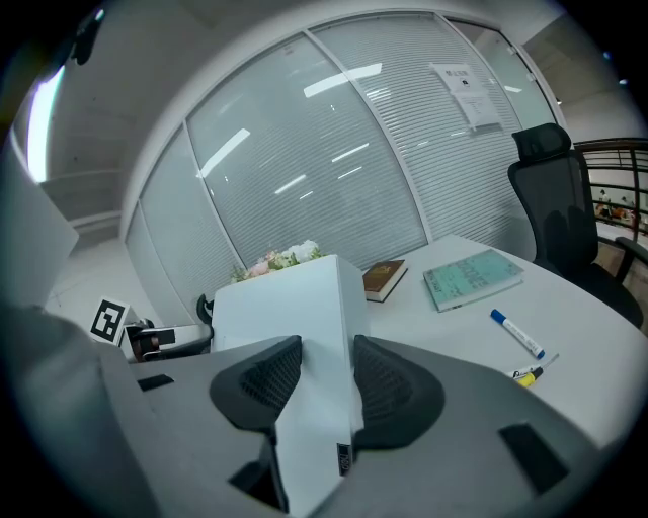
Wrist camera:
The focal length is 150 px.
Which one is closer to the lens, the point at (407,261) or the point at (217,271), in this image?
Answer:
That's the point at (407,261).
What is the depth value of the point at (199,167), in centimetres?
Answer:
Roughly 80.1 centimeters from the viewpoint.
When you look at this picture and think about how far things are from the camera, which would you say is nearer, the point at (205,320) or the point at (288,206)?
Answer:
It's the point at (205,320).
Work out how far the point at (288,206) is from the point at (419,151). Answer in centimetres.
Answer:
Best guess: 77.2 centimeters.
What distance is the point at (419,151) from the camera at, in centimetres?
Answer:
Depth: 62.5 centimeters.
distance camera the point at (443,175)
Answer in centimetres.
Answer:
63.9 centimeters from the camera.
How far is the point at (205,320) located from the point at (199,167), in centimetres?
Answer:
Straight line: 102.6 centimeters.
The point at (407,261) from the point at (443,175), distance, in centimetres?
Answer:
51.7 centimeters or so.
